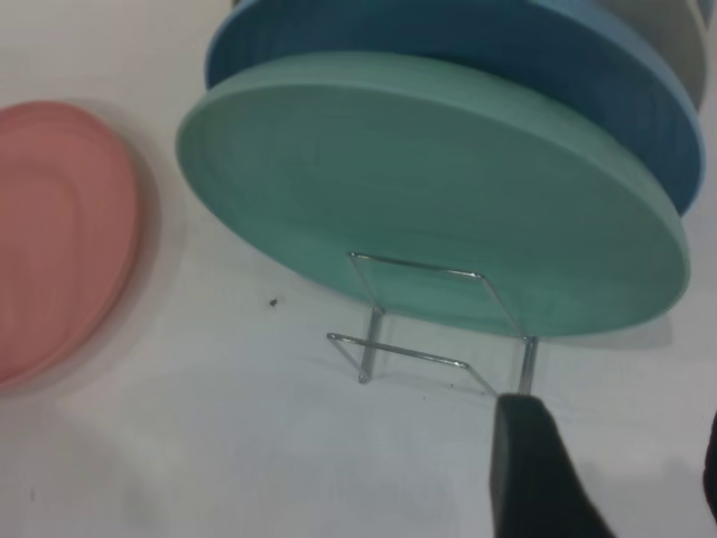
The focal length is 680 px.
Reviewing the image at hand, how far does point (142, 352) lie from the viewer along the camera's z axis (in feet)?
1.36

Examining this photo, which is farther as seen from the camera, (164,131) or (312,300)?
(164,131)

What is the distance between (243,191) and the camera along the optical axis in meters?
0.30

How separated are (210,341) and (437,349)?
0.14 meters

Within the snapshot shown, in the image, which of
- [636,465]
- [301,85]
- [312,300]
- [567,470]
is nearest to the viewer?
[567,470]

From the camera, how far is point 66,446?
0.41 meters

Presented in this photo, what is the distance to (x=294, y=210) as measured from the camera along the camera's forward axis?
30.9 centimetres

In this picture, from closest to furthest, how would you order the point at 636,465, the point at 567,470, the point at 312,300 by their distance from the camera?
1. the point at 567,470
2. the point at 636,465
3. the point at 312,300

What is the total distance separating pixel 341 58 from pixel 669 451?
0.791ft

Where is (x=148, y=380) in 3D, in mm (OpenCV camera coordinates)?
(-122, 63, 408)

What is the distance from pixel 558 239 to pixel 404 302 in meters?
0.12

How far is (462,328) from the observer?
14.39 inches

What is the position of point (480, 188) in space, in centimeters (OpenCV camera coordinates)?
(4.6, -3.1, 24.4)

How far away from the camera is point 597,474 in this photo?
1.065ft

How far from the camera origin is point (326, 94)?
20.5 cm

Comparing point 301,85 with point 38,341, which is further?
point 38,341

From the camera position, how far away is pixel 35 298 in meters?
0.44

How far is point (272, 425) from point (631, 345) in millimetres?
192

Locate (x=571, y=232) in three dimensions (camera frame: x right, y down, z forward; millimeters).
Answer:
(80, -15, 249)

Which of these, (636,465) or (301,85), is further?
(636,465)

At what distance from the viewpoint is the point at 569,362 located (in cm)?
34.5

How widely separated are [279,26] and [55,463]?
11.69 inches

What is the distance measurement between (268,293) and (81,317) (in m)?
0.12
